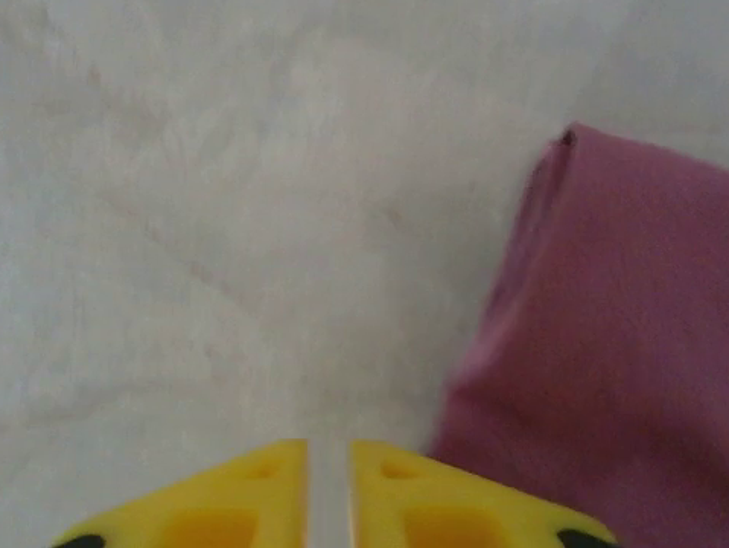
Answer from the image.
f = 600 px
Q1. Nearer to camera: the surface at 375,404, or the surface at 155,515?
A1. The surface at 155,515.

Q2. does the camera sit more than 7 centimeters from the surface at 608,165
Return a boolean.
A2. True

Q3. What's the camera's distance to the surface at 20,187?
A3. Roughly 13.6 centimeters.

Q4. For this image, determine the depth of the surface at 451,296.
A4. Roughly 12.9 centimeters.

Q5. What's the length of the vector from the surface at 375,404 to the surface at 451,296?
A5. Roughly 2.9 centimeters.

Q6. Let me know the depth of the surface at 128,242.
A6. Roughly 13.4 centimeters.

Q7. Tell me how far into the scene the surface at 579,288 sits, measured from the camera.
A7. Roughly 12.3 centimeters.

